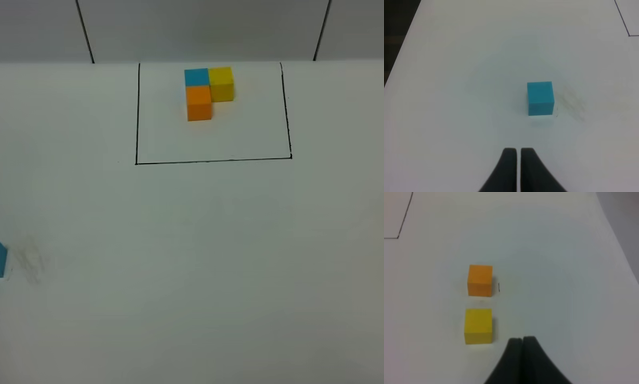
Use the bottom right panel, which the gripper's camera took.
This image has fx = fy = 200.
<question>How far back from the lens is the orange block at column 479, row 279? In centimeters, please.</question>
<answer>About 34.5 centimeters from the camera.</answer>
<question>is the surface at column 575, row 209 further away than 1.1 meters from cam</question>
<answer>No</answer>
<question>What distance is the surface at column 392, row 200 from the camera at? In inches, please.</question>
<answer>Roughly 20.0 inches.</answer>
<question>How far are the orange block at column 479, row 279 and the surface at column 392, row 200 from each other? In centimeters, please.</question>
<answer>Around 35.5 centimeters, point to point.</answer>
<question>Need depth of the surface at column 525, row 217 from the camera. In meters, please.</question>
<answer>0.522 meters, roughly.</answer>
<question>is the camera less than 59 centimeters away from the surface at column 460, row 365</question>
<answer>Yes</answer>
